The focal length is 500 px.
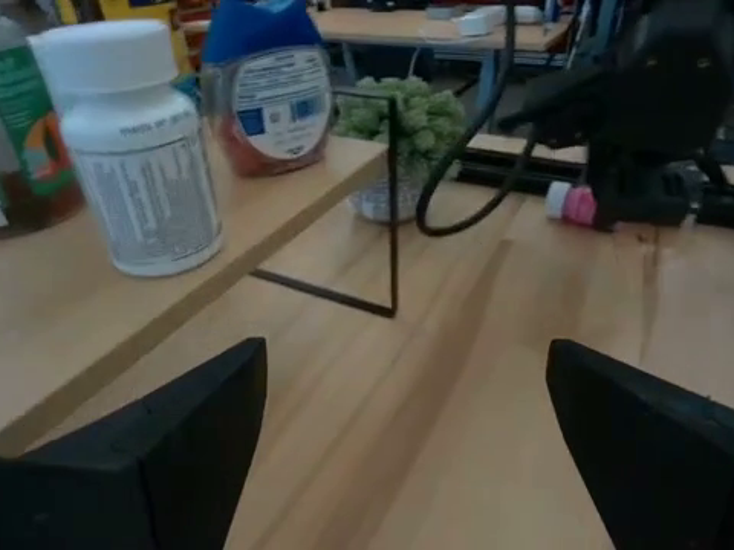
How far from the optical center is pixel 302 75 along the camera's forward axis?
273 millimetres

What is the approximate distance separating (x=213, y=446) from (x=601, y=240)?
501 mm

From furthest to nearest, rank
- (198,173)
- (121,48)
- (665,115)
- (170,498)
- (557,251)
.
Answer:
1. (557,251)
2. (665,115)
3. (198,173)
4. (121,48)
5. (170,498)

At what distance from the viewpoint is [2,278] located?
21.5cm

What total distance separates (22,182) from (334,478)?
227 mm

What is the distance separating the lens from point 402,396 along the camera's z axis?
1.125ft

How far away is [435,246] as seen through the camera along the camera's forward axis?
504mm

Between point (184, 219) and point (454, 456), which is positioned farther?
point (454, 456)

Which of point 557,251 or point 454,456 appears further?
point 557,251

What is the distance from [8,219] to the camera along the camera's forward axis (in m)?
0.238

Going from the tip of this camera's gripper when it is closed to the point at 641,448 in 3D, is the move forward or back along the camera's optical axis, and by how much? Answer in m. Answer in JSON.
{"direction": "back", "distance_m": 0.033}

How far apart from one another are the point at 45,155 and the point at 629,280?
0.446 meters

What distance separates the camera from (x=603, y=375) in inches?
3.38

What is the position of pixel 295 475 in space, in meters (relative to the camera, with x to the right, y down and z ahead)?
(-0.042, 0.121, 0.295)

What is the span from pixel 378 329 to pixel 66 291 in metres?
0.242

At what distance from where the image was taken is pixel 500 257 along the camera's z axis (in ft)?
1.583

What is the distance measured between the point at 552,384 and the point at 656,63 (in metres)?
0.237

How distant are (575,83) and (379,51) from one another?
2.738m

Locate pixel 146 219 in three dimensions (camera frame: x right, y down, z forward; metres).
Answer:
(-0.086, -0.022, 0.192)

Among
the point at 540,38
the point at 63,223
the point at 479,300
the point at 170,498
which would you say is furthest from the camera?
the point at 540,38

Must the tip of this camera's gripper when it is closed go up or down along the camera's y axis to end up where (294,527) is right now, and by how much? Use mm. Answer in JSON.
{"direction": "down", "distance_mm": 118}

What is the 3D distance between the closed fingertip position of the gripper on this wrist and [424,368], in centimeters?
26.0

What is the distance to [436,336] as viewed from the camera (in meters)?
0.391

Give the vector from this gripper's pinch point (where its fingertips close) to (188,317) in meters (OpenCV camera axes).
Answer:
(-0.084, -0.003, 0.093)

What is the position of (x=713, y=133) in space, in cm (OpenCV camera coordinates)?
(19.6, -8.0, 27.7)

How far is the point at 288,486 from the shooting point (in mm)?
288

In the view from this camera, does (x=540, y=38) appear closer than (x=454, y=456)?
No
